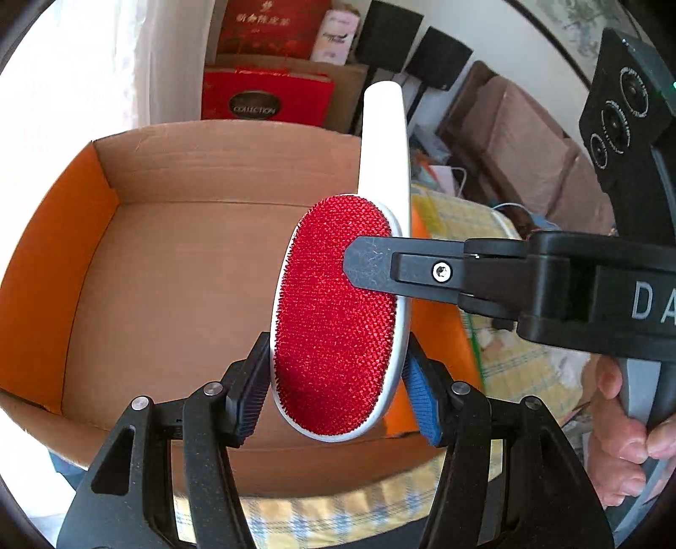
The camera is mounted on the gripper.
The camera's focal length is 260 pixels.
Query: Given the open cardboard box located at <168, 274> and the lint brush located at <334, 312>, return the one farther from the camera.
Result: the open cardboard box
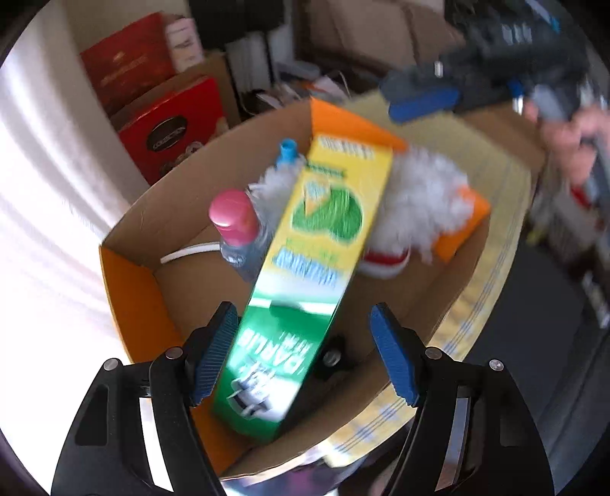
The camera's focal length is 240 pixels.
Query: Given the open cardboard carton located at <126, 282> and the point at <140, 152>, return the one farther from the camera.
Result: the point at <140, 152>
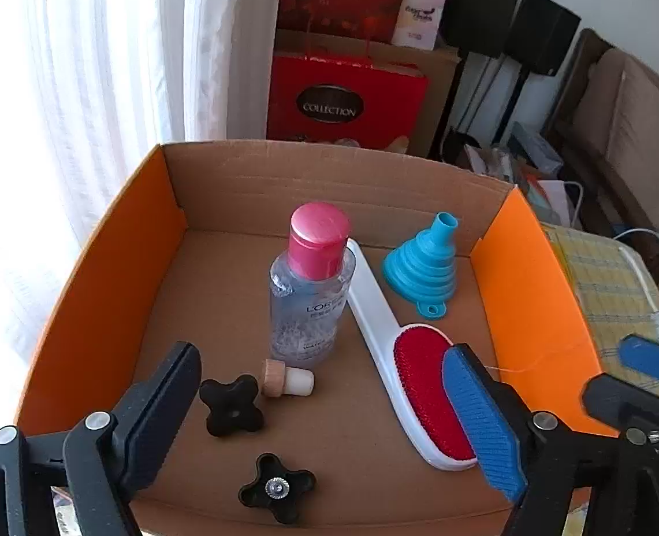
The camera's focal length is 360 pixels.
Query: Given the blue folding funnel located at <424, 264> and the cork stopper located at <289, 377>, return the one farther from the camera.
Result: the blue folding funnel
